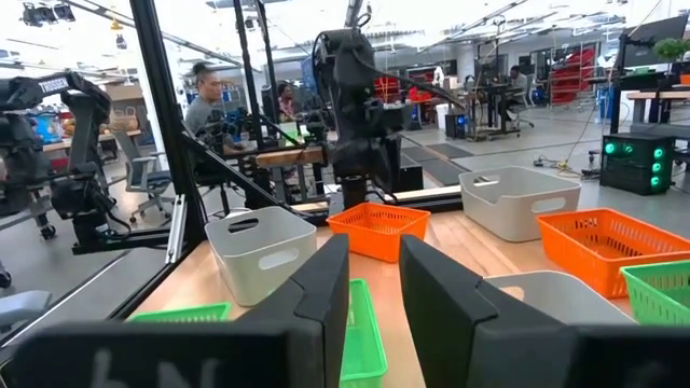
[request] How does the arm need to move the fingertips, in the gripper frame, to reach the grey basket at (556,292)? Write numbers in words.
[reply] Right nineteen centimetres, down fifteen centimetres and forward eighteen centimetres.
